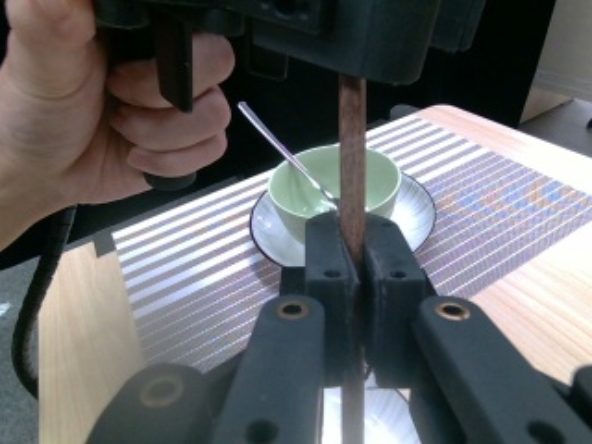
Input: Which of these two is further from the camera: the surface at (369, 154), the surface at (306, 106)?
a: the surface at (306, 106)
b: the surface at (369, 154)
Output: a
Input: What margin of depth does the surface at (278, 119) have over the chopstick located at (350, 150)?
a: 287.4 cm
b: 140.8 cm
Output: b
Input: Taking the surface at (504, 361) as the closer one, how much farther is the surface at (106, 65)?
a: 17.3 cm
b: 10.7 cm
c: 6.6 cm
d: 28.0 cm
Output: b
Input: Answer this for the image: the surface at (505, 261) closer to the camera than the surface at (378, 322)?
a: No
b: Yes
Output: a
Input: Let me check the distance from the chopstick located at (350, 150) to the surface at (378, 322).
a: 3.8 cm
b: 7.2 cm
c: 13.7 cm
Output: a
